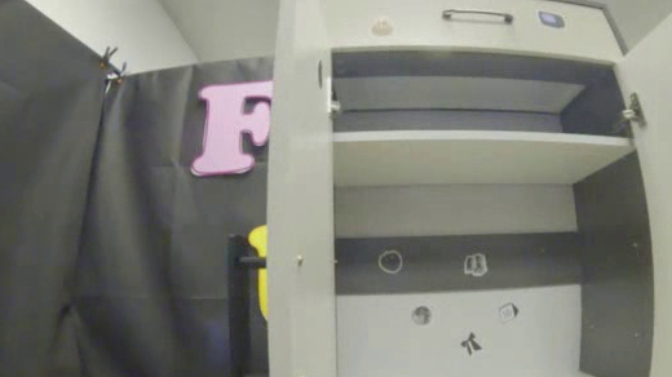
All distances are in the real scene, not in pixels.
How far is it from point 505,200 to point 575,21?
41.5 centimetres

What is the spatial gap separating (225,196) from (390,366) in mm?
620

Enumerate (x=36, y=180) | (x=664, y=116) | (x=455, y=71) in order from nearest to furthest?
1. (x=664, y=116)
2. (x=455, y=71)
3. (x=36, y=180)

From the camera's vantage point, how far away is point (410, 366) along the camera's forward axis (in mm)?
703

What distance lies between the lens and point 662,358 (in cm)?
40.6

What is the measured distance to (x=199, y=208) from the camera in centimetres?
102.4

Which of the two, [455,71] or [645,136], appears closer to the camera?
[645,136]

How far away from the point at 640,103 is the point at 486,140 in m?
0.273

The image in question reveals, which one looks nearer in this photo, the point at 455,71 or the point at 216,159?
the point at 455,71

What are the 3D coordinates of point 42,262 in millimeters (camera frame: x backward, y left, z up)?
(-828, 736, -181)

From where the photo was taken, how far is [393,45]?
0.569 meters

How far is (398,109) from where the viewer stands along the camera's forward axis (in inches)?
31.99

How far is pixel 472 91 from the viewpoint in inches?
28.67

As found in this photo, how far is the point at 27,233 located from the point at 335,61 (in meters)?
0.841

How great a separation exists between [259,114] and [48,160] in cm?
60.2

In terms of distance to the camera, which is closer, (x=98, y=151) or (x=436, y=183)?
(x=436, y=183)

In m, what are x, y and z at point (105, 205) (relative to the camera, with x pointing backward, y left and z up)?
(-1.012, 0.633, -0.035)

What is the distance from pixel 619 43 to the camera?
53.6 centimetres

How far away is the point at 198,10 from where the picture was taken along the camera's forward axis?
2410 millimetres

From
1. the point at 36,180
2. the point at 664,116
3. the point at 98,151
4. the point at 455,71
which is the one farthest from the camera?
the point at 98,151

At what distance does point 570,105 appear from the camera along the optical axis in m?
0.752

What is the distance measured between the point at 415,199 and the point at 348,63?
316 millimetres

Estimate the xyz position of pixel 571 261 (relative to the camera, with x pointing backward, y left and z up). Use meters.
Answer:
(-0.730, -0.480, -0.154)
